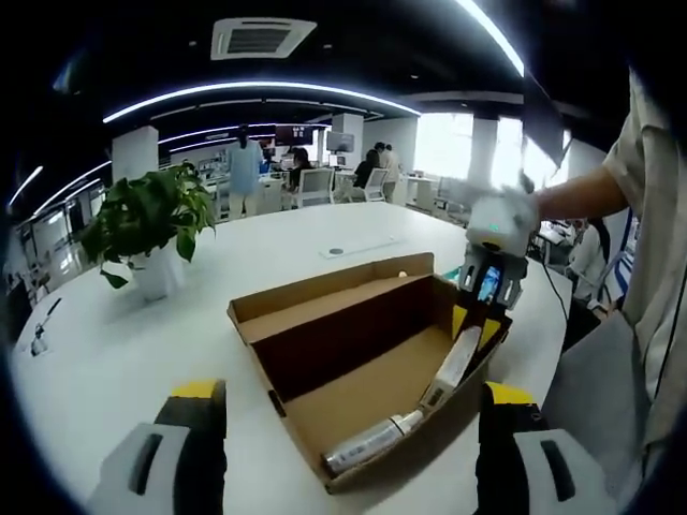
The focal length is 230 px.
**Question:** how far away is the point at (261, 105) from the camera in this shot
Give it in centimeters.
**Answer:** 378.8

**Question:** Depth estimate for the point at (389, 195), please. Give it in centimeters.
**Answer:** 358.3

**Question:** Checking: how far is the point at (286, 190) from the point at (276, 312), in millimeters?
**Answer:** 2853

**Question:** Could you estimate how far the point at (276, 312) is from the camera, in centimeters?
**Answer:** 35.7

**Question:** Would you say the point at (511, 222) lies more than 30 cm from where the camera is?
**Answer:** no

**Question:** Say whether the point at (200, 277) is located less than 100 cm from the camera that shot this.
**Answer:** yes

